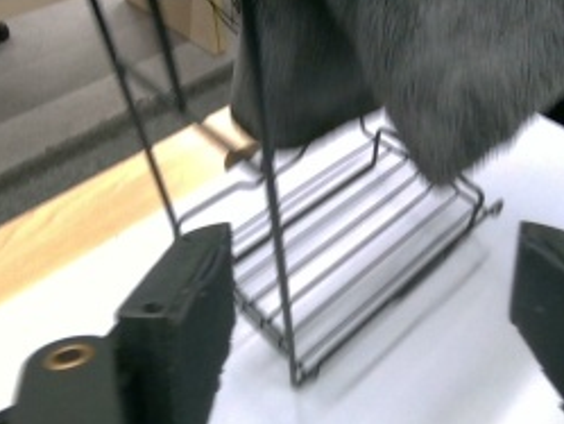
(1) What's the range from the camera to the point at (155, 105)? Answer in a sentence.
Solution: Relative to the camera, the point at (155, 105) sits at a depth of 155 centimeters.
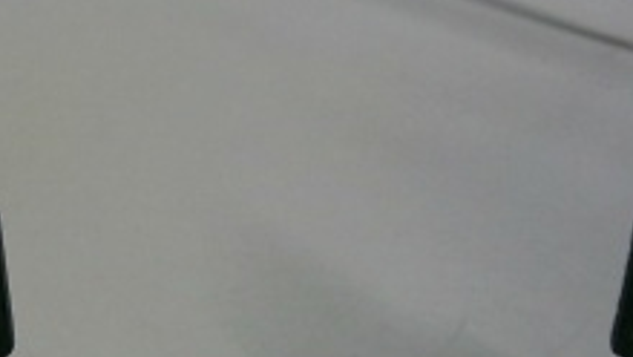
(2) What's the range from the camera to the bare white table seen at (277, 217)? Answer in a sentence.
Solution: Relative to the camera, the bare white table seen at (277, 217) sits at a depth of 17 centimeters.
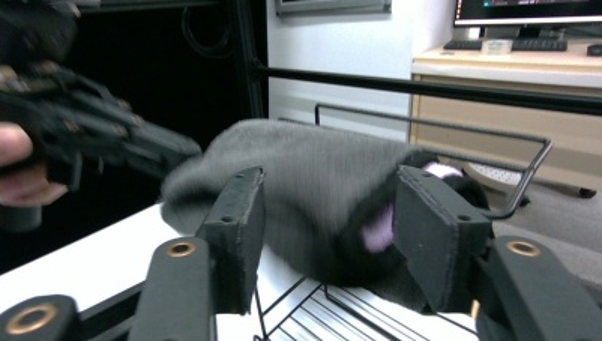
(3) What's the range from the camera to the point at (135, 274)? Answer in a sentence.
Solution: Relative to the camera, the point at (135, 274) sits at a depth of 50 centimeters.
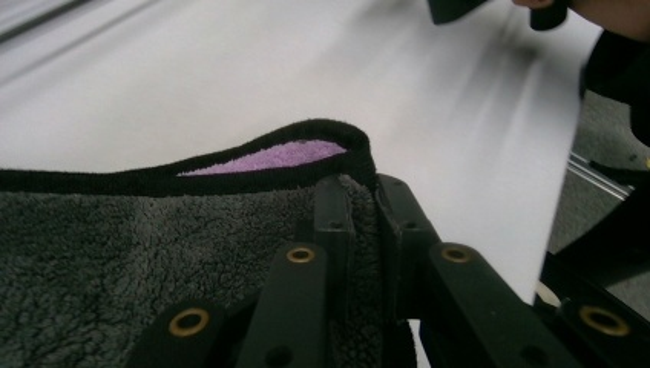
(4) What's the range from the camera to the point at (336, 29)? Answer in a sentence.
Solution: Relative to the camera, the point at (336, 29) sits at a depth of 24 centimeters.
